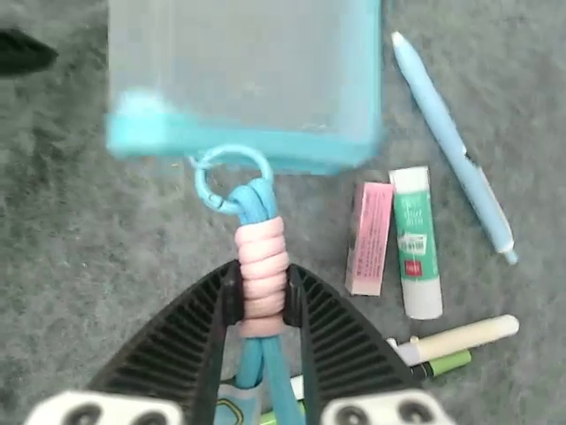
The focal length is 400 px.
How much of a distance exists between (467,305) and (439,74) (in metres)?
0.133

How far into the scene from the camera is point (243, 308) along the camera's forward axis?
0.410 ft

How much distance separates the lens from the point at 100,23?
0.633 ft

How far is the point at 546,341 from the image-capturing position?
24.4 cm

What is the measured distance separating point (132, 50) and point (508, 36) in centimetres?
20.5

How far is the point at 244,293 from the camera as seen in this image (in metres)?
0.127

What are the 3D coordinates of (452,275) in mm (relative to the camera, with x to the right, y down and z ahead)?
(93, 36, 232)

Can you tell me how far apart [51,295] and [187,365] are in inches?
5.76

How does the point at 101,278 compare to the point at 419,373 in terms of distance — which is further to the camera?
the point at 419,373

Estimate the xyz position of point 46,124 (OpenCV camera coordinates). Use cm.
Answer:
(-11.8, -4.2, 19.2)

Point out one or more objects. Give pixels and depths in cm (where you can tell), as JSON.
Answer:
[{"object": "pink eraser", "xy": [370, 237], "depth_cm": 20.7}, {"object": "blue ring", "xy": [232, 173]}, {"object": "green-and-white glue stick", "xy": [416, 242], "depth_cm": 21.0}, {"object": "blue pen", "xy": [455, 146], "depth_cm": 21.8}]

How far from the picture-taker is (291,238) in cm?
21.5

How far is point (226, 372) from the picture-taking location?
0.700 ft

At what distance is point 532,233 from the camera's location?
23.8 centimetres

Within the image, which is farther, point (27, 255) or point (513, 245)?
point (513, 245)

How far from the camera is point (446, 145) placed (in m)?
0.220

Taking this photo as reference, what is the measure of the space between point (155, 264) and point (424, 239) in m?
0.140

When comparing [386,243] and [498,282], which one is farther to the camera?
[498,282]
